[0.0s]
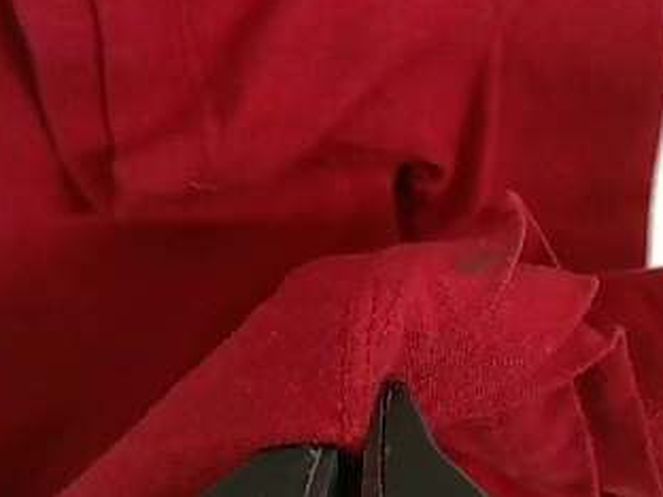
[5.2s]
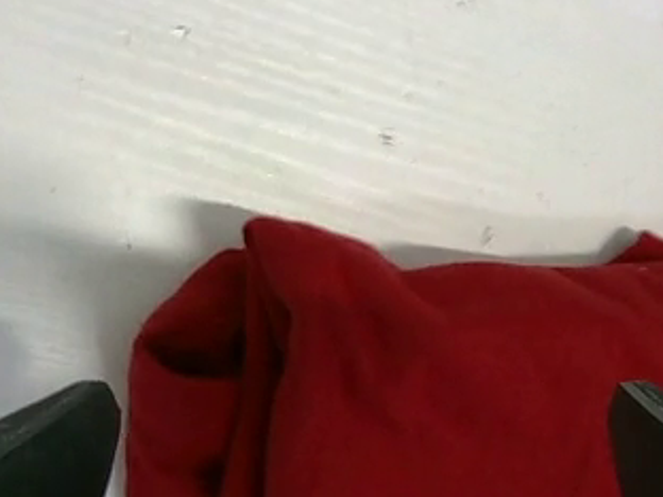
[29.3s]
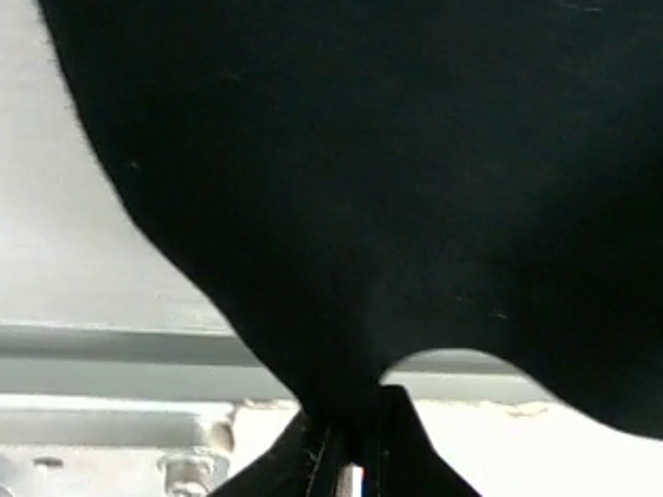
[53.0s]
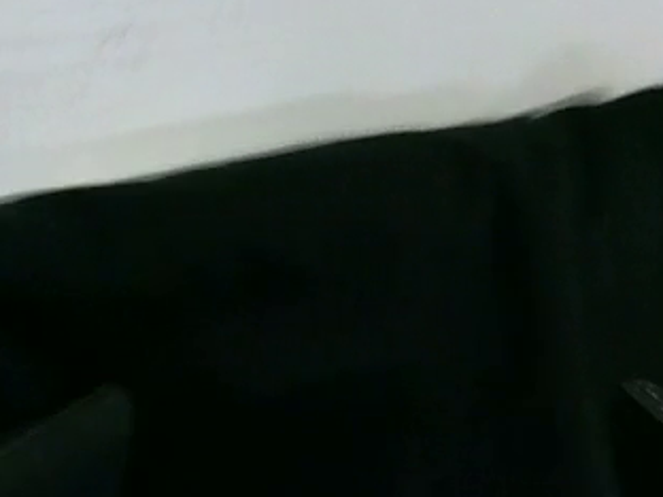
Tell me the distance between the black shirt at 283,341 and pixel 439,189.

56 mm

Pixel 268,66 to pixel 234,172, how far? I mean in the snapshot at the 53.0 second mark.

27 mm

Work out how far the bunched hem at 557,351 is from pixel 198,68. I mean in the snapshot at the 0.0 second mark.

103 mm

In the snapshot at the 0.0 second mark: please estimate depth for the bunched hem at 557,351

159 mm

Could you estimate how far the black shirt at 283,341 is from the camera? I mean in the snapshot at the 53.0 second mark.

167 mm

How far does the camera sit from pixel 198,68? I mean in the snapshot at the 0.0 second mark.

197 mm

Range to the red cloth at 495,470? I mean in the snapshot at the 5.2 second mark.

217 mm

